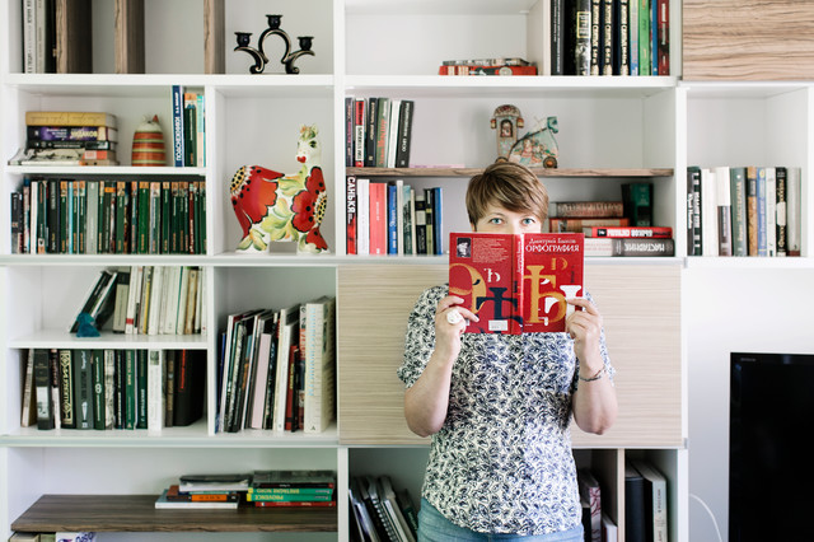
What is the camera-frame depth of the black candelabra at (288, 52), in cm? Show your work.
Opposite edges: (233, 50), (313, 50)
Real size parallel to the image plane ≈ 23.1 cm
Size in pixels = 313 - 233 = 80 px
Focal length ≈ 790 px
Depth = focal length * real size / size in pixels = 790 * 23.1 / 80 = 228.1 cm
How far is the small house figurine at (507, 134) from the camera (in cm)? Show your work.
Opposite edges: (497, 106), (508, 158)
Real size parallel to the image plane ≈ 15.4 cm
Size in pixels = sqrt((508 - 497)^2 + (158 - 106)^2) = 53 px
Depth = focal length * real size / size in pixels = 790 * 15.4 / 53 = 229.5 cm
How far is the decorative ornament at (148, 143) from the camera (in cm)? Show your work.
Opposite edges: (154, 115), (154, 166)
Real size parallel to the image plane ≈ 15.4 cm
Size in pixels = 166 - 115 = 51 px
Depth = focal length * real size / size in pixels = 790 * 15.4 / 51 = 238.5 cm
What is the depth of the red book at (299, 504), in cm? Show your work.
Opposite edges: (254, 505), (336, 503)
Real size parallel to the image plane ≈ 24.6 cm
Size in pixels = sqrt((336 - 254)^2 + (505 - 503)^2) = 82 px
Depth = focal length * real size / size in pixels = 790 * 24.6 / 82 = 237.0 cm
